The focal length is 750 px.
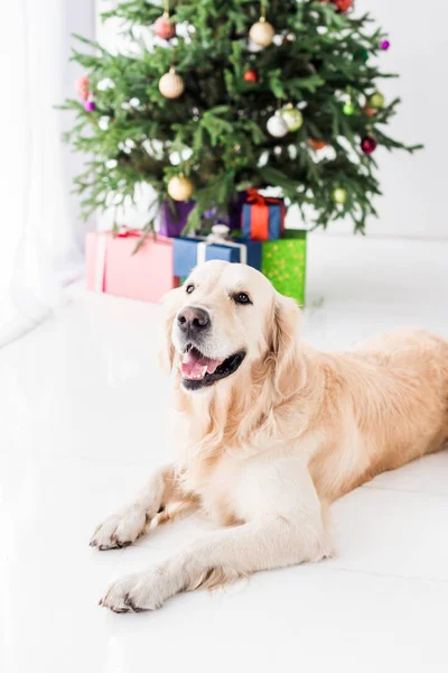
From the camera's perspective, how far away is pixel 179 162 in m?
3.73

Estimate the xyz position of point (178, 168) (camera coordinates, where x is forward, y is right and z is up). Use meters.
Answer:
(3.73, -0.22, 0.83)

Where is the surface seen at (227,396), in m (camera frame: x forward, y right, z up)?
(1.94, 0.01, -0.15)

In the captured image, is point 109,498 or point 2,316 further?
point 2,316

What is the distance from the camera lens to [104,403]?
2.83m

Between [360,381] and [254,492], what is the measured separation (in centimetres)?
51

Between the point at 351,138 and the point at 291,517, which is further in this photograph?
the point at 351,138

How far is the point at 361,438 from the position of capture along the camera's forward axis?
7.06 feet

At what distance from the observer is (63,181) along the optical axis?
4.93 metres

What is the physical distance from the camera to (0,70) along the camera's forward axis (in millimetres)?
3527

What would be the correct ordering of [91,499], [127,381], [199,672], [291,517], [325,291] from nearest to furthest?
[199,672] < [291,517] < [91,499] < [127,381] < [325,291]

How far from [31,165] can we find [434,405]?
2.63 metres

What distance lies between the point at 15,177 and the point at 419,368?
2.28 m

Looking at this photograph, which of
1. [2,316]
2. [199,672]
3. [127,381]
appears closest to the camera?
[199,672]

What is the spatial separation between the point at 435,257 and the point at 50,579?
4.39 metres

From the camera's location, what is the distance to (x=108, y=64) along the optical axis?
12.2 ft

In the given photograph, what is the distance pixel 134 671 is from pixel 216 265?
3.16 ft

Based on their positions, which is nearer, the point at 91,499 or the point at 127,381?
the point at 91,499

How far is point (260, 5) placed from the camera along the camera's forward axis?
3.69m

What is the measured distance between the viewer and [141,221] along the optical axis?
5.32 metres

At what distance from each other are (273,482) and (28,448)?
0.96 meters

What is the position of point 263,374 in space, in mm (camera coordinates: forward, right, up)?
(1966, 104, -98)

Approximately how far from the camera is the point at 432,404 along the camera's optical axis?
238 cm
